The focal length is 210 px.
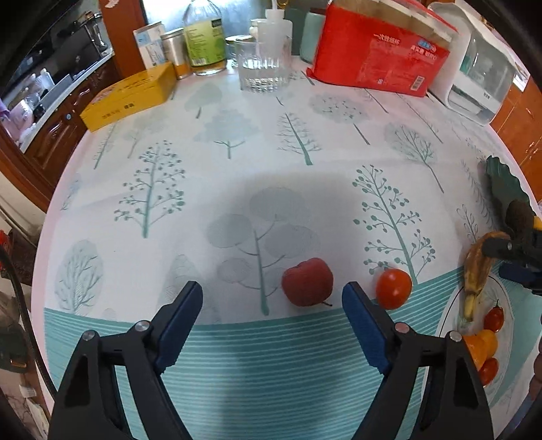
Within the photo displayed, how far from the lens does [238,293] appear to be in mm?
144

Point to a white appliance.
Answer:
(481, 74)

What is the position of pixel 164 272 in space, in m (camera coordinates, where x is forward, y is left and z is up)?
(0.150, 0.084, -0.034)

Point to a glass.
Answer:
(263, 69)

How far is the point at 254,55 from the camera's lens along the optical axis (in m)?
0.23

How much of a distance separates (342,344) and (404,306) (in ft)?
0.20

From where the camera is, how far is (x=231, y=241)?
0.529 feet

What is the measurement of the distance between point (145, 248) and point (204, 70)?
0.35 metres

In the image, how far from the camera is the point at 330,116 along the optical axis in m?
0.23

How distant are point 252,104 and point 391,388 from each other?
305mm

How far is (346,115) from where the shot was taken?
0.24 metres

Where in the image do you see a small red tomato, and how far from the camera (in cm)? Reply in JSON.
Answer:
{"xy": [394, 288], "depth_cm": 12.2}

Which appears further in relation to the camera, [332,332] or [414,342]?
[332,332]

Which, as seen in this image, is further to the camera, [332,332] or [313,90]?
[313,90]

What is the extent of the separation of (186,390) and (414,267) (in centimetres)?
21.0

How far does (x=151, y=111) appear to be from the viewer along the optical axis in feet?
0.84

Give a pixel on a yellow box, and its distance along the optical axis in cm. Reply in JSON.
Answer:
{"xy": [130, 95], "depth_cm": 23.1}

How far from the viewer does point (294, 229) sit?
0.17 metres

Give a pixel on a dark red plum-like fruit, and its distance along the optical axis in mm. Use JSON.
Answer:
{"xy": [307, 282], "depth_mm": 119}

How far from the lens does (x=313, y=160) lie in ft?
0.65

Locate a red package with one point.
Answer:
(379, 61)

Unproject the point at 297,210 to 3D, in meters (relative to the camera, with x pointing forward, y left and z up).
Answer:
(0.173, -0.023, 0.016)

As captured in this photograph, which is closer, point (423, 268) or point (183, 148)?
point (423, 268)
